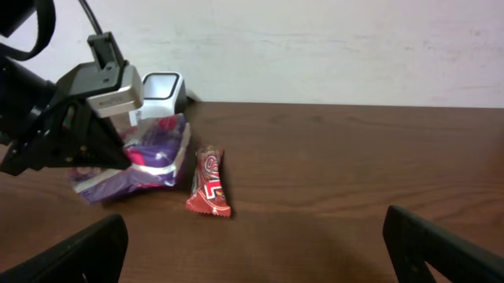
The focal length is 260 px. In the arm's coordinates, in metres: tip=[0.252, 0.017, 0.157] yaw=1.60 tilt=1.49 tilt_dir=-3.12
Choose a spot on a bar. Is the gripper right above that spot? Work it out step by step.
Bar: at (209, 182)
Going straight down, the gripper lands: below the image
Error right in the image ≈ -0.054 m
Error up in the image ≈ 0.185 m
Image right, in the arm's axes = (cos(yaw), sin(yaw)) = (cos(1.60), sin(1.60)) = (-0.029, 1.000)
Image up, in the arm's axes = (-sin(yaw), cos(yaw)) = (-1.000, -0.029)
Move = error right × image right + error up × image up = -0.054 × (-0.029, 1.000) + 0.185 × (-1.000, -0.029) = (-0.183, -0.059) m
New position = tip + move = (0.252, 0.017) + (-0.183, -0.059) = (0.069, -0.042) m
Length of the move = √((-0.183)² + (-0.059)²) = 0.192 m
Lined up (within 0.02 m)? 0.192 ≥ 0.02, so no
